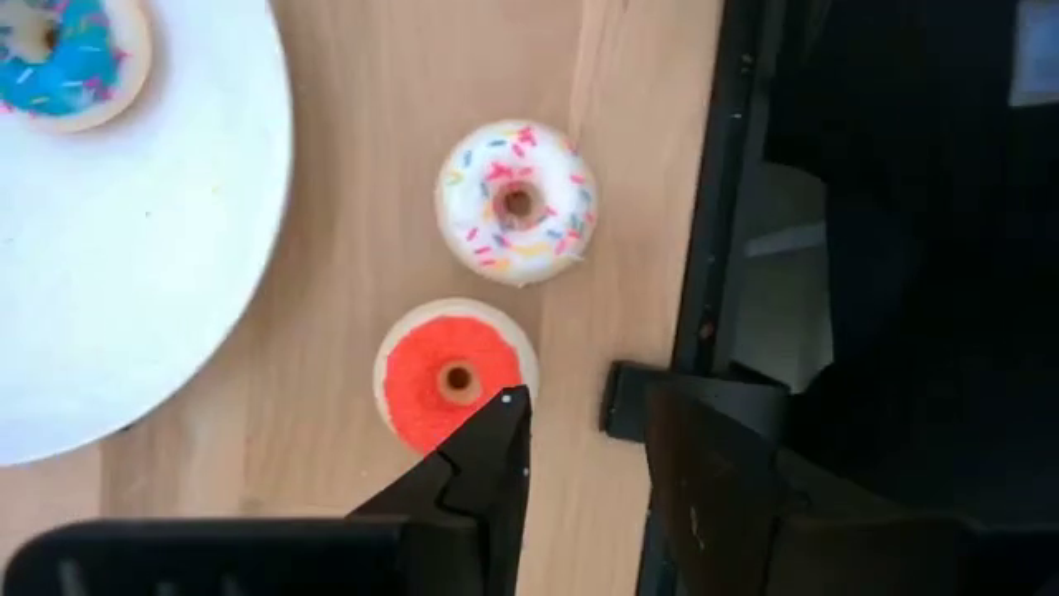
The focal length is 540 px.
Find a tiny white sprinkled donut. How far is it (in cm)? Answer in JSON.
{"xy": [517, 206], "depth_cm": 16.9}
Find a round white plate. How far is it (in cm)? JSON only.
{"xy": [144, 199], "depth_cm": 16.3}
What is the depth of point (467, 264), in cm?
16.9
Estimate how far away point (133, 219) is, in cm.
16.3
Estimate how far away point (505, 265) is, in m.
0.167
